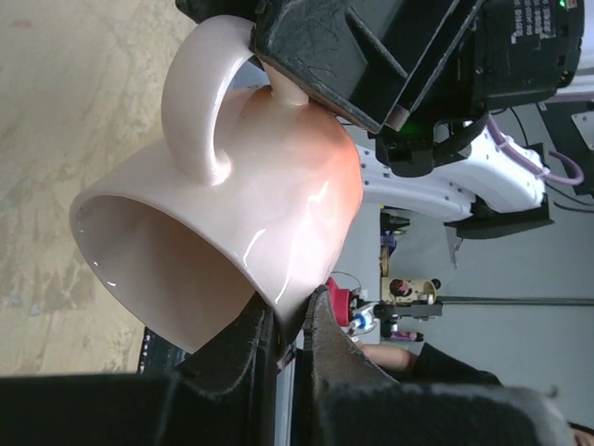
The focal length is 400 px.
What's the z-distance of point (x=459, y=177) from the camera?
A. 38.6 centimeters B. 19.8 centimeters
A.
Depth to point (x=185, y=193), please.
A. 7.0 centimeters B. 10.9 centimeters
B.
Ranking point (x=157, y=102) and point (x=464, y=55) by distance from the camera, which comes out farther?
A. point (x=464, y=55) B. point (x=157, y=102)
B.
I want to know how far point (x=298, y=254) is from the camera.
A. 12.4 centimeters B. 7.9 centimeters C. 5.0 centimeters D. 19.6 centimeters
A.
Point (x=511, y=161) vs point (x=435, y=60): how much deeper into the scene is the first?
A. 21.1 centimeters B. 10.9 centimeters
A.
